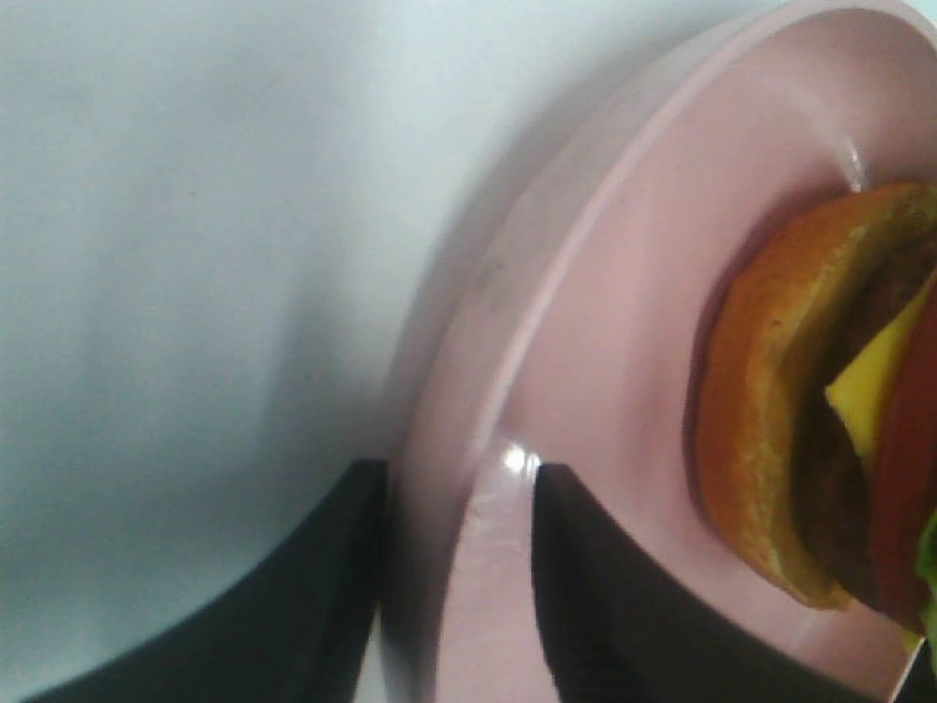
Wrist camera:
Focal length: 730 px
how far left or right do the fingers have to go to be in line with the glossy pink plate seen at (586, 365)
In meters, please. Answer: right: 0.024 meters
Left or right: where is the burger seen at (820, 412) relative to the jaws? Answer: right
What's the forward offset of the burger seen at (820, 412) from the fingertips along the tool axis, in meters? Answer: 0.035 meters
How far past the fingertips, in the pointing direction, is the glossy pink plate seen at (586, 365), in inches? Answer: 1.3 inches
